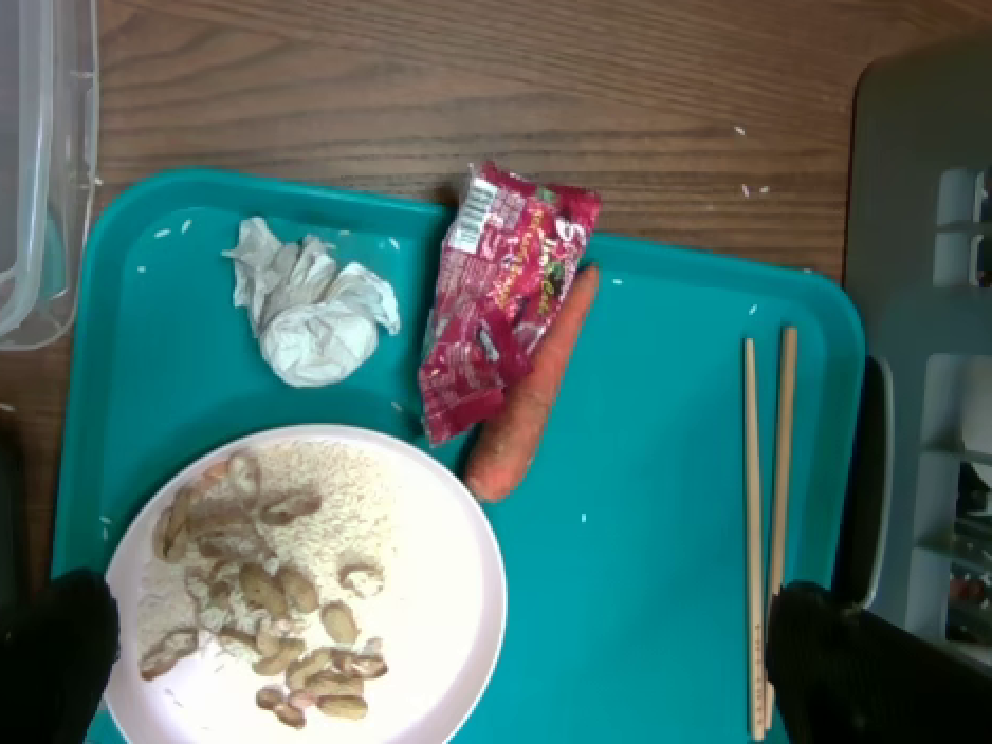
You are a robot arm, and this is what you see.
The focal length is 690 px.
Input: From the camera's viewpoint, should the white tissue be moved right or left to close the sideways gap to the red crinkled snack wrapper?
Output: Right.
Input: Pulling the white tissue to centre it in the picture: is the leading edge its right or left side?
Output: Right.
